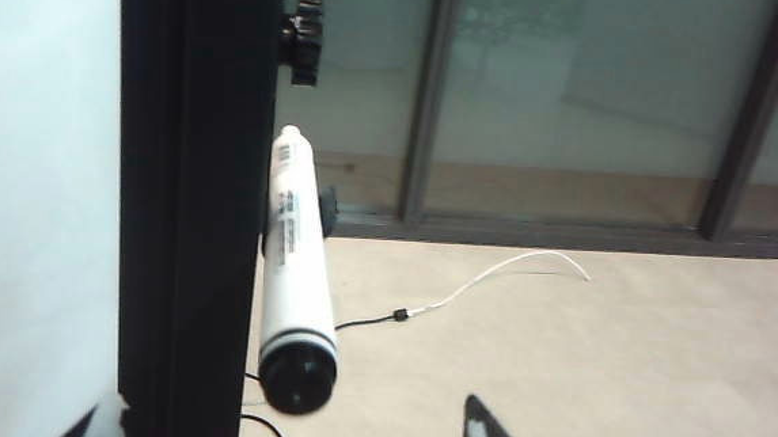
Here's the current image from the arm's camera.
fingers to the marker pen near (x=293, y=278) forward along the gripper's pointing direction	41 mm
